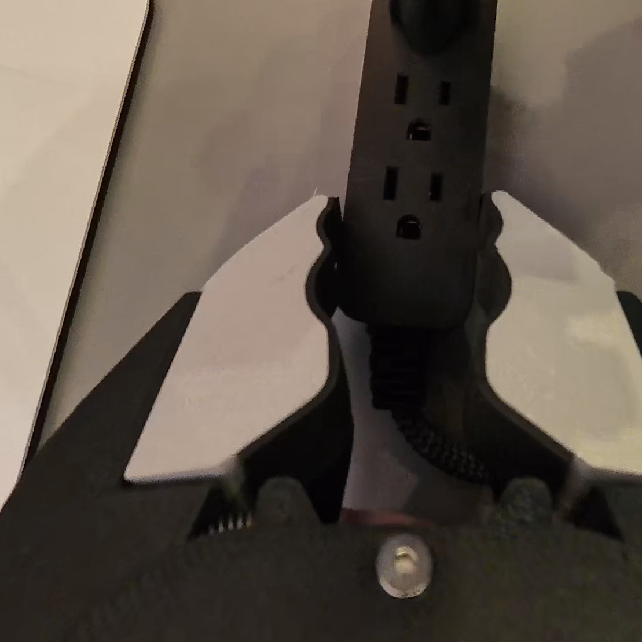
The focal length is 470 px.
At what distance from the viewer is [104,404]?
3.17 inches

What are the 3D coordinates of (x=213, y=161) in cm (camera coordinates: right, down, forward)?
(-3.6, -5.7, 16.3)

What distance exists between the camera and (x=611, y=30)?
0.424 ft

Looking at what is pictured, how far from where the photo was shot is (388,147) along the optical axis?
121mm

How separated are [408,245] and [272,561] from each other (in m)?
0.085

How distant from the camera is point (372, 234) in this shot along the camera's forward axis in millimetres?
124

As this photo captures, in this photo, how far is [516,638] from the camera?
4.7 centimetres

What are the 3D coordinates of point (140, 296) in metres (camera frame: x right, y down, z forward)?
(-0.057, -0.011, 0.169)

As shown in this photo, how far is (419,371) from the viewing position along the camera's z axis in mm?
134

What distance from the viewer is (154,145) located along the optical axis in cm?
16.8

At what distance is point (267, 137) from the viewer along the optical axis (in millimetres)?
159

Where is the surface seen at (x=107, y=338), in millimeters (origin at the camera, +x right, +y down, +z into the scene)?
(-67, 2, 171)

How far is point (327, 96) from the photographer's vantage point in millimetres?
153
